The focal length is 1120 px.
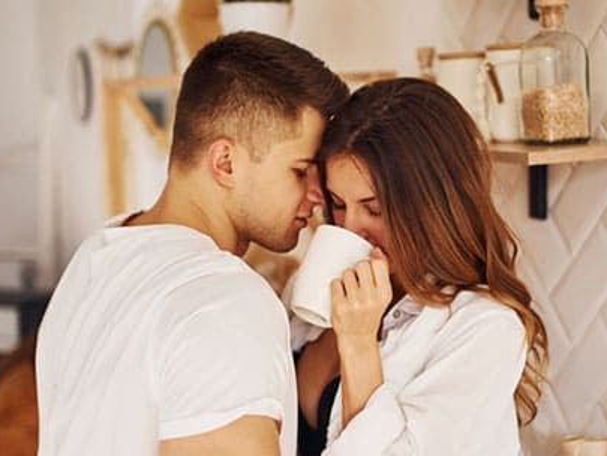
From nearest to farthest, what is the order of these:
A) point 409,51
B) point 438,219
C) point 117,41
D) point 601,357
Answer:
point 438,219 → point 601,357 → point 409,51 → point 117,41

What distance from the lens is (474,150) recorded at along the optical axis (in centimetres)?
153

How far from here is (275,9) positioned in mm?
2511

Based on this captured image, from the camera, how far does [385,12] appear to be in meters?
2.37

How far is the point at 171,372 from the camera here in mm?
1322

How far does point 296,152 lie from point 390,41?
2.85ft

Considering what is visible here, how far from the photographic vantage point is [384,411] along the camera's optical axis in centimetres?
142

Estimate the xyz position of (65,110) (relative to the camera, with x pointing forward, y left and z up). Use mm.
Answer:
(5587, 1151, 570)

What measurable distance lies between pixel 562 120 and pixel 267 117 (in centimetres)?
43

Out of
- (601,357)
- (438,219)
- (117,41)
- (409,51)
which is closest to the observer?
(438,219)

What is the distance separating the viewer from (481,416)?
1459 millimetres

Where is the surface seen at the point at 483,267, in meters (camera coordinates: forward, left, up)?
(1.54, -0.25, -0.06)

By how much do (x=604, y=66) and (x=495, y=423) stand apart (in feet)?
1.97

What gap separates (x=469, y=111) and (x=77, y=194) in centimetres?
388

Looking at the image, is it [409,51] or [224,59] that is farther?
[409,51]

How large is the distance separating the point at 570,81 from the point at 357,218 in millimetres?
382

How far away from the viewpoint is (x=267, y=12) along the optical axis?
8.20ft

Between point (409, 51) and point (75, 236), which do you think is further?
point (75, 236)

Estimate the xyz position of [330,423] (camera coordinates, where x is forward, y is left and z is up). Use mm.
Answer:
(1546, -37, -271)

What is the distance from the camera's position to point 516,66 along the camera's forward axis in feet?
5.54

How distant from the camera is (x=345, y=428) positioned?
56.9 inches

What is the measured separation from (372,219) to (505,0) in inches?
24.0

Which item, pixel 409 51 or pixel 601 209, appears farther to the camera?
pixel 409 51
